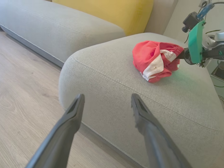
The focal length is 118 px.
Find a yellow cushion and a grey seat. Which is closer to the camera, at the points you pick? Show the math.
Yellow cushion: at (111, 12), depth ≈ 102.7 cm
Grey seat: at (186, 101), depth ≈ 29.7 cm
Comparison: 29.7 < 102.7
Answer: grey seat
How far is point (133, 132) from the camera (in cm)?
32.8
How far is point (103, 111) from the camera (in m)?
0.36
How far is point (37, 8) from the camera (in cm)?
81.5
